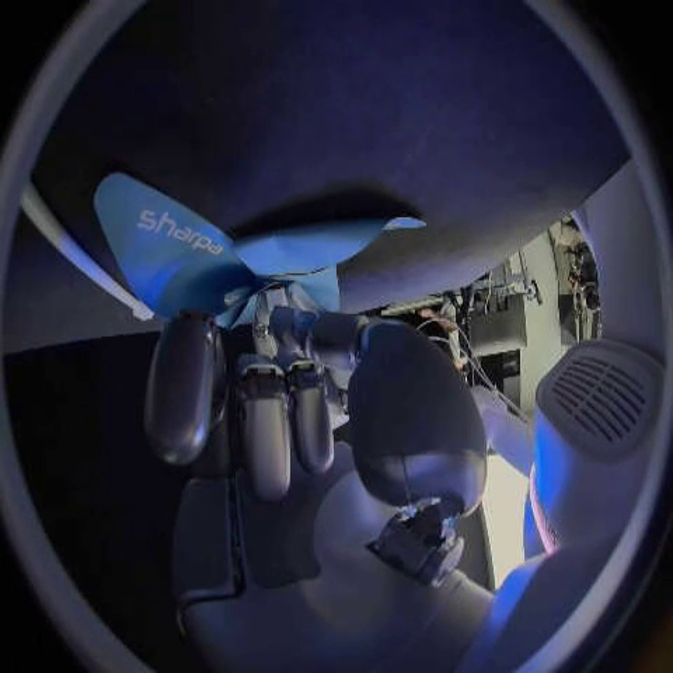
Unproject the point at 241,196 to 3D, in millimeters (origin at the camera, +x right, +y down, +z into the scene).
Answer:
(-46, -56, 80)

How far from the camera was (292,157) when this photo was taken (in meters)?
0.067

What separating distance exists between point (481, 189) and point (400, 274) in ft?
0.658

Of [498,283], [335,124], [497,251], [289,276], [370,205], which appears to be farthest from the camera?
[498,283]

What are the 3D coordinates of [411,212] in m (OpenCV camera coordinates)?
(0.060, -0.074, 0.124)

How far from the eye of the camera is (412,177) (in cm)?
8.8

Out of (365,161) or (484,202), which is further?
(484,202)

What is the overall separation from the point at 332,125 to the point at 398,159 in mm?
39

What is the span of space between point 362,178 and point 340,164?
0.017 m

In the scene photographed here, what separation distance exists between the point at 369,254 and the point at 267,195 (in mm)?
133

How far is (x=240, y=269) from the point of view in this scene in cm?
14.1

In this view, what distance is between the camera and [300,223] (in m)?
0.116

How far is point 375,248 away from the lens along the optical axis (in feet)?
0.600

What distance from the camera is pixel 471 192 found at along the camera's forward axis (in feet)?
0.331

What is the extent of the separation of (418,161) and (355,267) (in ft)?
0.488

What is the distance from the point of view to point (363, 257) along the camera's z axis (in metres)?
0.199

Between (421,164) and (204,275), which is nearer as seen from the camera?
(421,164)

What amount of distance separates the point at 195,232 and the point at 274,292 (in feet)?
0.273

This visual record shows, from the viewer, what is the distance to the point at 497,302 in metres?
1.160

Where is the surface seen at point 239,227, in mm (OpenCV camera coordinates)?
(-57, -53, 102)

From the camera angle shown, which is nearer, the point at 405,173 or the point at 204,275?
the point at 405,173

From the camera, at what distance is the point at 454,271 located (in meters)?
0.338

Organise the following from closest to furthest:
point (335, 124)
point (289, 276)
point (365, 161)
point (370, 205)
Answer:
point (335, 124), point (365, 161), point (370, 205), point (289, 276)
